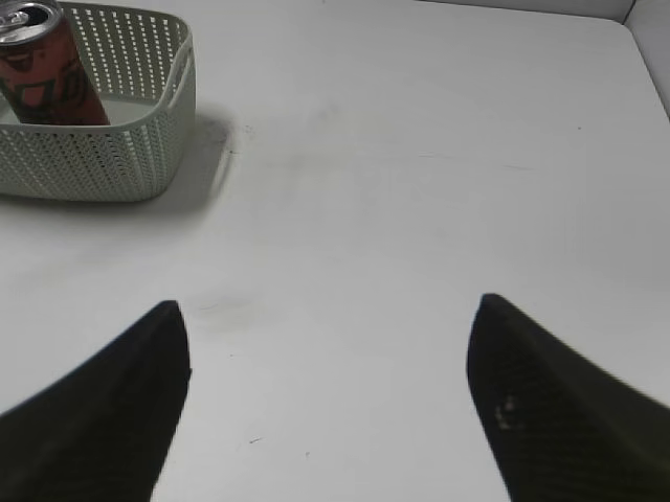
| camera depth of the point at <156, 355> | 10 centimeters |
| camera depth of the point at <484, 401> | 11 centimeters |
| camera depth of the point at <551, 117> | 47 centimeters |
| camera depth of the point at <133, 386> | 9 centimeters |
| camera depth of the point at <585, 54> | 54 centimeters |
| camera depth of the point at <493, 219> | 40 centimeters |
